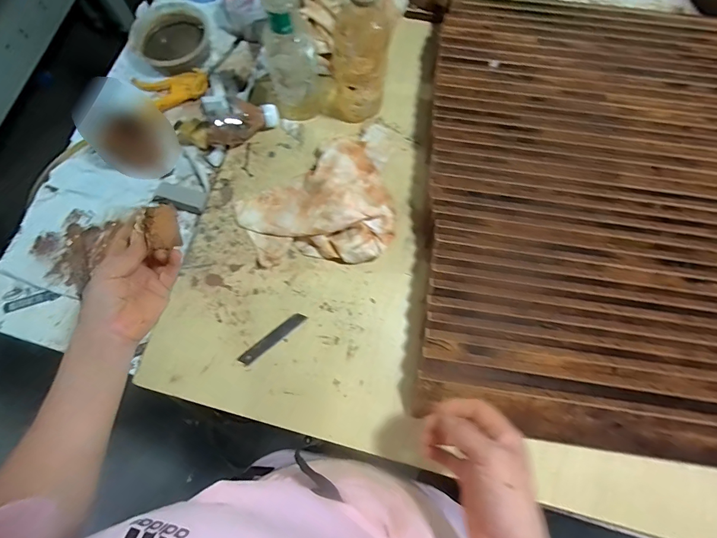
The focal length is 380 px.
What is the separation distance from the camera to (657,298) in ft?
1.502

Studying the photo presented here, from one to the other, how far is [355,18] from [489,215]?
0.284 meters

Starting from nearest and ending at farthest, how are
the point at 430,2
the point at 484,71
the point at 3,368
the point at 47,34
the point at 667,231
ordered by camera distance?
the point at 667,231, the point at 484,71, the point at 430,2, the point at 47,34, the point at 3,368

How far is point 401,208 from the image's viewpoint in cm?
54.6

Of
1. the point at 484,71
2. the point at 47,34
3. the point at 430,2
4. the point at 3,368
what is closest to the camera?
the point at 484,71

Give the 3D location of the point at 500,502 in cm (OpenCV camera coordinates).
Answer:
(10.7, 17.7, 28.9)

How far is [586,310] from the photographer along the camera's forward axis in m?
0.454

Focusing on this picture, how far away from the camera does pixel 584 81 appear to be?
1.772 ft

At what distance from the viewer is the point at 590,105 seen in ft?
1.729

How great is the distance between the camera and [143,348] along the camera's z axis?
50.7 cm

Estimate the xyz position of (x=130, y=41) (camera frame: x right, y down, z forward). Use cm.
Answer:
(-35.7, -35.7, 60.1)

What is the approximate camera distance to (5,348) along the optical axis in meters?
1.377

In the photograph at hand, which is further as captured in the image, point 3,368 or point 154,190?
point 3,368

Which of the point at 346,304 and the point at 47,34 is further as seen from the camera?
the point at 47,34

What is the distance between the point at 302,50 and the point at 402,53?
0.222 metres

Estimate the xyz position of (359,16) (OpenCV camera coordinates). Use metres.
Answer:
(0.002, -0.294, 0.446)

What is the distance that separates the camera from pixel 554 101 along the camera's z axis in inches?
20.86

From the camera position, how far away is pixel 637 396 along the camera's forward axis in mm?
433

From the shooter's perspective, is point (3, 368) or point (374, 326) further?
point (3, 368)

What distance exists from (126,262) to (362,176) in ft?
0.991

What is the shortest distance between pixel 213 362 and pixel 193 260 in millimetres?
142

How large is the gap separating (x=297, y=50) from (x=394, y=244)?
10.82 inches

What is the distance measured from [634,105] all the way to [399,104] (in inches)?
12.83
